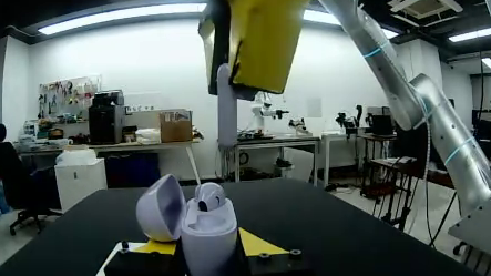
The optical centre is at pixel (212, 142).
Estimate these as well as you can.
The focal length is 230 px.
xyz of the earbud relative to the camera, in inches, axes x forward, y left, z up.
4.4, 0.0, -1.0
